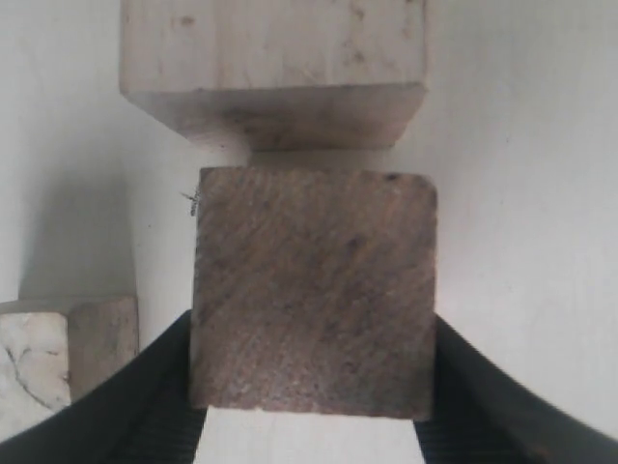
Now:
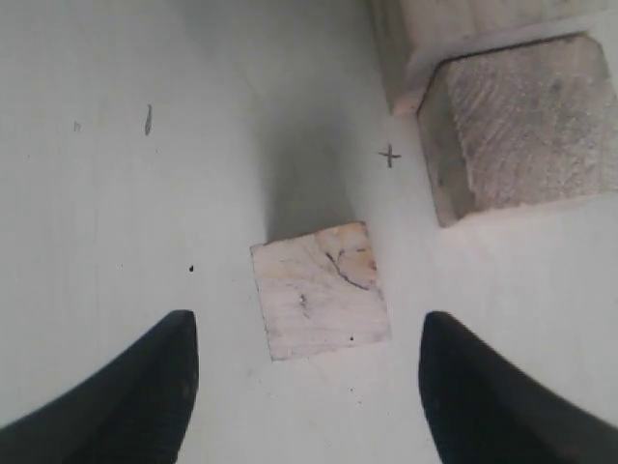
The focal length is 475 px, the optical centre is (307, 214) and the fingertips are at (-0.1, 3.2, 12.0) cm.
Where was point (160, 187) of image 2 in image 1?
out of view
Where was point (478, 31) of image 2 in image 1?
[220, 85]
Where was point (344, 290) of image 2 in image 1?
[20, 403]
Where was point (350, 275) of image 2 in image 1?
[31, 383]
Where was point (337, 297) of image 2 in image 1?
[9, 411]
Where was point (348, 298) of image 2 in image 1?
[23, 415]
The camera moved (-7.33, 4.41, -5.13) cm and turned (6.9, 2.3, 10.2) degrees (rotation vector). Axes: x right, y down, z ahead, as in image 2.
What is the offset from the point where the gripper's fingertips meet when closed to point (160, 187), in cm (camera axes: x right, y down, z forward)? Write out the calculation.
Same point in image 1: out of view, so can't triangulate
Depth ≈ 20.2 cm
Right of the camera = (x − centre x) × depth / focal length = (160 − 307) × 20.2 / 475 = -6.3 cm
Down from the camera = (y − centre y) × depth / focal length = (187 − 214) × 20.2 / 475 = -1.1 cm
From the fingertips = (right, down, depth) − fingertips = (-6.3, -1.1, 20.2) − (-0.1, 3.2, 12.0) = (-6.2, -4.3, 8.2) cm
Would closing now pinch that exact spot? no
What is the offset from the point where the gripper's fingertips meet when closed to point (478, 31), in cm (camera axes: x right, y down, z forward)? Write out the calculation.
Same point in image 1: (220, 85)
Lens distortion: small
Without the rotation = (220, 85) rotated by (-6.9, -2.3, -10.2) degrees = (186, 162)
Parallax in x = 186 − 478 = -292 px
Pixels from centre = 186 − 307 = -121 px
Depth = (focal length × move right − pixels from centre × move ahead) / parallax = (475 × (-7.33) − (-121) × (-5.13)) / (-292) = (-3481.75 − 620.73) / (-292) = -4102.48 / (-292) = 14.0 cm
Right of the camera = (x − centre x) × depth / focal length = (478 − 307) × 14.0 / 475 = 5.0 cm
Down from the camera = (y − centre y) × depth / focal length = (31 − 214) × 14.0 / 475 = -5.4 cm
From the fingertips = (right, down, depth) − fingertips = (5.0, -5.4, 14.0) − (-0.1, 3.2, 12.0) = (5.1, -8.6, 2.0) cm
Would closing now pinch that exact spot? no
